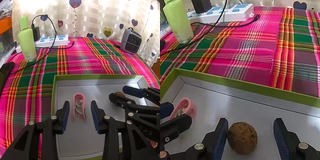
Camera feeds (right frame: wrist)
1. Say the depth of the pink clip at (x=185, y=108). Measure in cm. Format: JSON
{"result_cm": 14.3}
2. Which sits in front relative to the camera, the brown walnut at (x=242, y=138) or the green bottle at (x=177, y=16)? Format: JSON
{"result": "brown walnut"}
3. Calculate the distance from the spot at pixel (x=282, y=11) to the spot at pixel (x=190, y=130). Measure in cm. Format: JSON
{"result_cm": 35.8}
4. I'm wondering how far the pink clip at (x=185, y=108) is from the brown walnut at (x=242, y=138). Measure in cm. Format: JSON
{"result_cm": 8.1}
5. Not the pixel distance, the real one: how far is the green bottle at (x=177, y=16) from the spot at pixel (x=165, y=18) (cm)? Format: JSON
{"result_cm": 28.0}
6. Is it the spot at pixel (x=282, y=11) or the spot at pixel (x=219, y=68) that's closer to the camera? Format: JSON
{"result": "spot at pixel (x=219, y=68)"}
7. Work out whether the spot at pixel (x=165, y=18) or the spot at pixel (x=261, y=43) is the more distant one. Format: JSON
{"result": "spot at pixel (x=165, y=18)"}
